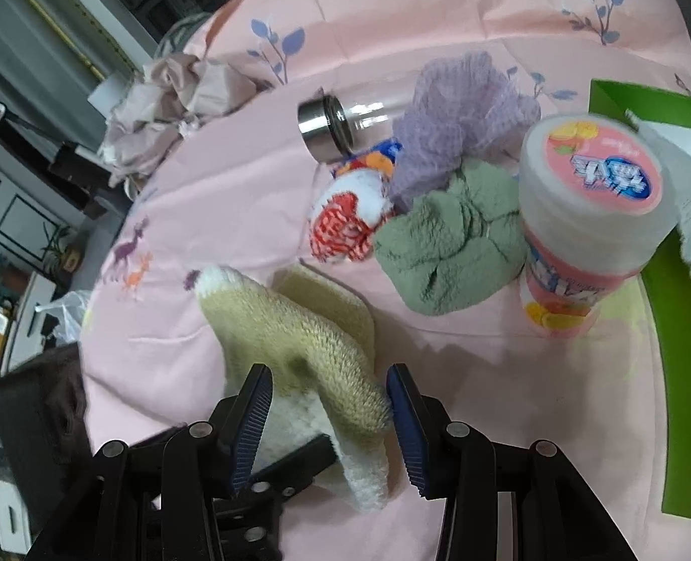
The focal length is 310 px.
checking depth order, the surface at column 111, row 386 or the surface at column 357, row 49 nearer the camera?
surface at column 111, row 386
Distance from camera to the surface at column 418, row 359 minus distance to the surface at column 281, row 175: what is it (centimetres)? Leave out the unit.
-13.9
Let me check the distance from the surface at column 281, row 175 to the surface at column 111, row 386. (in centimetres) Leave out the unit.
31.2
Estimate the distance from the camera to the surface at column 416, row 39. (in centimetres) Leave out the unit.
38.9
